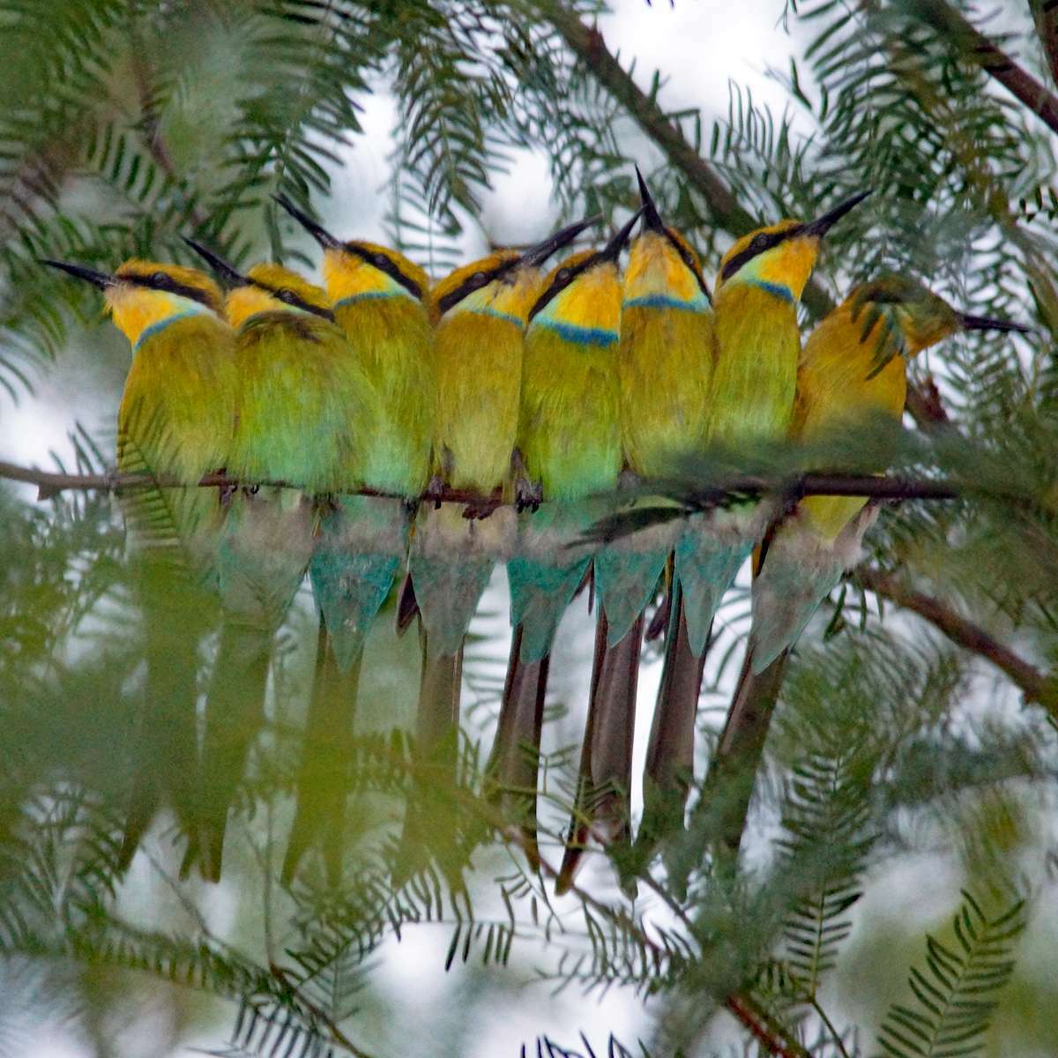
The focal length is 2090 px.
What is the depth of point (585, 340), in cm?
64.4
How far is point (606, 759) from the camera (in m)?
0.598
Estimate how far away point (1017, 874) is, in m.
0.413
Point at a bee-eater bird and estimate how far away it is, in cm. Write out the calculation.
Pixel: (651, 450)
Endpoints: (571, 868), (640, 175)
Size in the image = sqrt((640 - 571)^2 + (868 - 175)^2) = 696 px
Physical size ≈ 21.0 cm
Distance from the camera = focal length * physical size / size in the image = 2090 * 21.0 / 696 = 63.1 cm
